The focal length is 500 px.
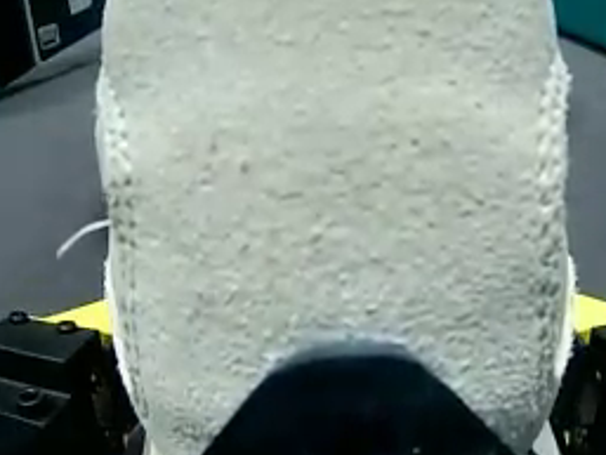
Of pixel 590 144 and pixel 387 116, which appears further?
pixel 590 144

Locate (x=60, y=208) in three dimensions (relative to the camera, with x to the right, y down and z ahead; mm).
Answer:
(-123, -4, 234)

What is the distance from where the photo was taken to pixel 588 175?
0.199 metres

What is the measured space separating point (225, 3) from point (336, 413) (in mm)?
51

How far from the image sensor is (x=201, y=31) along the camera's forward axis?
5.8 cm

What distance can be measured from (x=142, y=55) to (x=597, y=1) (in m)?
0.428

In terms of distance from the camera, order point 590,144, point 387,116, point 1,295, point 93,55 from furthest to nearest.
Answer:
point 93,55 → point 590,144 → point 1,295 → point 387,116

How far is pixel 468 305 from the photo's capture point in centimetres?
6.0

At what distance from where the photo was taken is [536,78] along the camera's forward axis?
5.8cm

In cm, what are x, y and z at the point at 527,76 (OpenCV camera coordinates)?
(2.9, -1.9, 5.8)

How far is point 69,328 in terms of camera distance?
3.33 inches

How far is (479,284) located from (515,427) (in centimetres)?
2.5

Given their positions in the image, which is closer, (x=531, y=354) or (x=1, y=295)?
(x=531, y=354)

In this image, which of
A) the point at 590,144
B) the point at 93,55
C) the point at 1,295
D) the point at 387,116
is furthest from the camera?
the point at 93,55

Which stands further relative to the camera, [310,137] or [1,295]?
[1,295]

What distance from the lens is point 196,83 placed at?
5.9cm

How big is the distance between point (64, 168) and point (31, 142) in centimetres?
7.4

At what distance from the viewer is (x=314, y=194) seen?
5.8 cm

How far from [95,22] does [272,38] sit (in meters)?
2.636

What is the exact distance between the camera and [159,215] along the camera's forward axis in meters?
0.064

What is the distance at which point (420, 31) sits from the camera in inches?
2.18

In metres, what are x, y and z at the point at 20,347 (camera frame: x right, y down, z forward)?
(-0.048, 0.023, 0.075)

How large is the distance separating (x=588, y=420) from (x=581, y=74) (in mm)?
320
